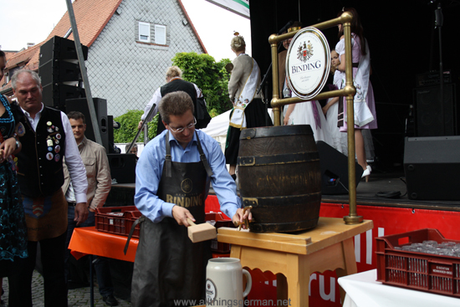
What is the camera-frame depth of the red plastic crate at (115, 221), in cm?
307.6
